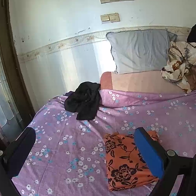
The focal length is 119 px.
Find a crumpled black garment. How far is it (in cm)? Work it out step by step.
Pixel: (84, 100)
Edges: (67, 98), (100, 103)
Span in the image = sqrt((100 - 67)^2 + (103 - 98)^2) = 33 px
Physical span: about 23.9 cm
Depth = focal length * physical span / span in the image = 119 * 23.9 / 33 = 86.2 cm
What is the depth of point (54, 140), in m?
0.60
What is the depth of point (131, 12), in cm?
82.3
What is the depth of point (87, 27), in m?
0.96
